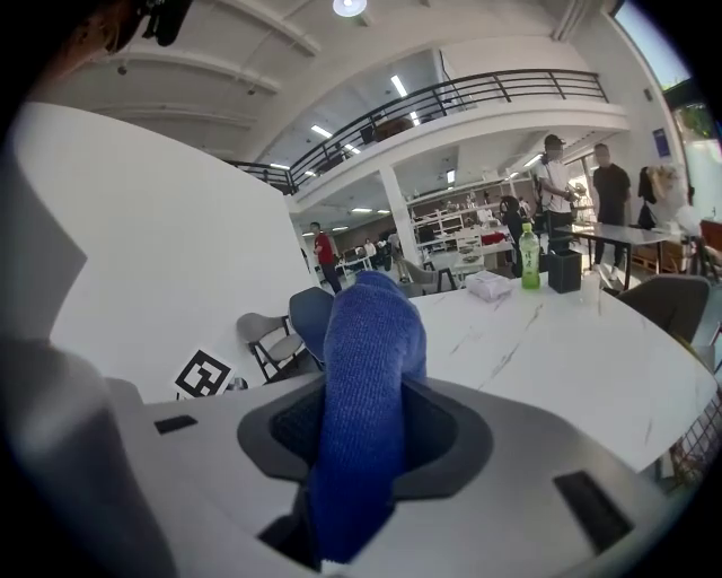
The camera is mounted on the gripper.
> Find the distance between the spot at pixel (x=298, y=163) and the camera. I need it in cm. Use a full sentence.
The camera sees the spot at pixel (x=298, y=163) at a depth of 363.2 centimeters.
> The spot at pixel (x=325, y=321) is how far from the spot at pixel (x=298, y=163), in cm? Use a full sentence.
Measured in 3D, the distance from the spot at pixel (x=298, y=163) to the spot at pixel (x=325, y=321) is 437.7 centimeters.
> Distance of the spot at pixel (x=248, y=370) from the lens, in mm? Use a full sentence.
The camera sees the spot at pixel (x=248, y=370) at a depth of 1320 millimeters.
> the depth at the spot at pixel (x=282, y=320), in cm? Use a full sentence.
The distance from the camera to the spot at pixel (x=282, y=320) is 158.3 centimeters.
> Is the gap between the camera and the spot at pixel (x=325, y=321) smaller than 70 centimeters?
No.
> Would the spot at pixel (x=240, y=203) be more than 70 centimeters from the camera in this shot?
Yes.
